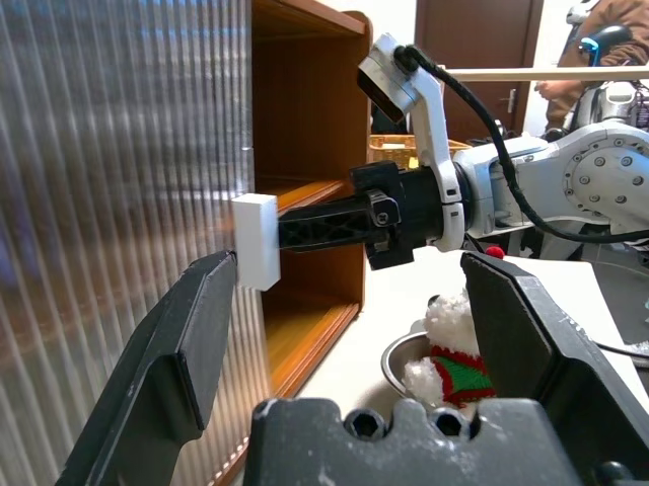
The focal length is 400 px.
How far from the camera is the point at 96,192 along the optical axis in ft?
0.481

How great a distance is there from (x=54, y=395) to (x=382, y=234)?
169mm

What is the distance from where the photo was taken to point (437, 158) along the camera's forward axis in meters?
0.229

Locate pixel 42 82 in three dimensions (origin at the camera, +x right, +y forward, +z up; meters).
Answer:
(-0.088, 0.123, 0.051)

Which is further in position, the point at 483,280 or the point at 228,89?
the point at 228,89

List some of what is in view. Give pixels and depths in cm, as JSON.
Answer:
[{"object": "white handle", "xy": [256, 240], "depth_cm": 21.3}]

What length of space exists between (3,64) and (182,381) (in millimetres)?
109

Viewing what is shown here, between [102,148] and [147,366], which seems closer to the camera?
[147,366]

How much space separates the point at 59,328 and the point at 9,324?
0.017 meters

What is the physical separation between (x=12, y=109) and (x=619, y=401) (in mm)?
162

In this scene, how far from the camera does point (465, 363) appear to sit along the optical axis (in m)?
0.272

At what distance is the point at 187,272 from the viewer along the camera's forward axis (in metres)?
0.094

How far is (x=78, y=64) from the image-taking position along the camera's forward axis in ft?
0.436

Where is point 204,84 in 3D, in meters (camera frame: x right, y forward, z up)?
(-0.057, 0.188, 0.076)

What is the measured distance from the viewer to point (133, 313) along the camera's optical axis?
0.169 metres

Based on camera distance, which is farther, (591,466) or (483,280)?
(483,280)

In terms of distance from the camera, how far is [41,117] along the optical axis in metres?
0.124

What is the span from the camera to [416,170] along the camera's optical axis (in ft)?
0.792
